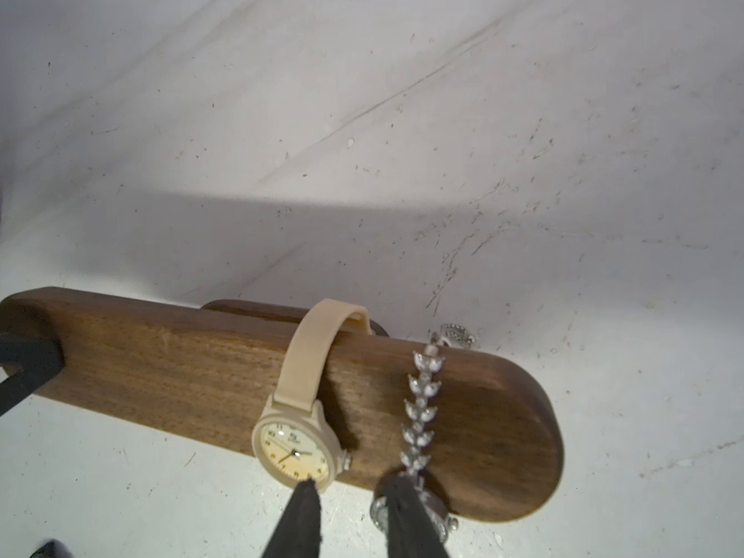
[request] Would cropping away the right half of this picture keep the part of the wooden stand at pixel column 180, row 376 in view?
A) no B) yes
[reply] B)
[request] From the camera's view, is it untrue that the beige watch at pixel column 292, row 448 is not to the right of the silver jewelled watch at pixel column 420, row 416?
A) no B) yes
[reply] A)
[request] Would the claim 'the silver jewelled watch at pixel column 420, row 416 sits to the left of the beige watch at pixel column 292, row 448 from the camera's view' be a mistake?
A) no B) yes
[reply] B)
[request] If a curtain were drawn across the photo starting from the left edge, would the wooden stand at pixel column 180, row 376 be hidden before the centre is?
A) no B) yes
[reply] B)
